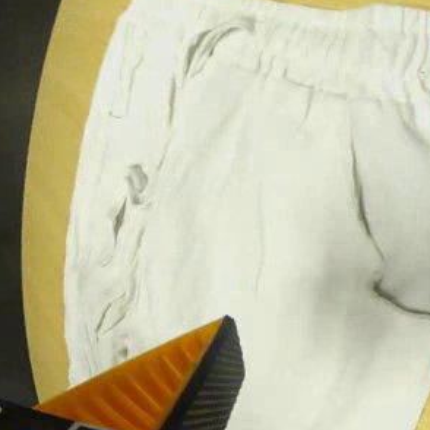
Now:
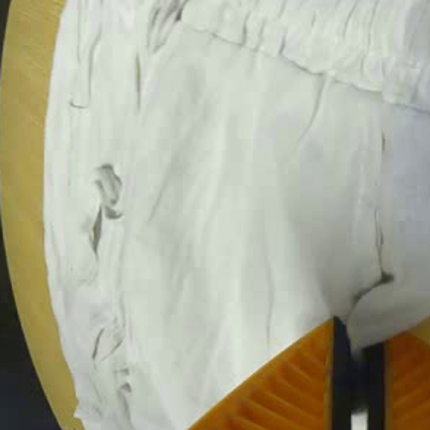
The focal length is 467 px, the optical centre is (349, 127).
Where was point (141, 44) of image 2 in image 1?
[177, 71]
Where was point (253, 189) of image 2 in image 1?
[251, 179]
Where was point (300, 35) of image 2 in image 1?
[295, 72]
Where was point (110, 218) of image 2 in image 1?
[134, 207]
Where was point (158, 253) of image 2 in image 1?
[172, 230]
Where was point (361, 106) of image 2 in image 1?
[329, 122]
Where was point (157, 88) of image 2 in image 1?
[188, 103]
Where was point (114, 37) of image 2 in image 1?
[155, 61]
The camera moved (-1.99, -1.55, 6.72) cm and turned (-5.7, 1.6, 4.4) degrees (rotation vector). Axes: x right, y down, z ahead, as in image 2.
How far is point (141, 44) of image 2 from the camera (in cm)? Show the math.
Match in image 1: (177, 71)
Lens distortion: too large to triangulate
Depth: about 22.5 cm
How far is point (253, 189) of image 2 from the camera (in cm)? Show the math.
Match in image 1: (251, 179)
Lens distortion: too large to triangulate
Depth: about 17.1 cm
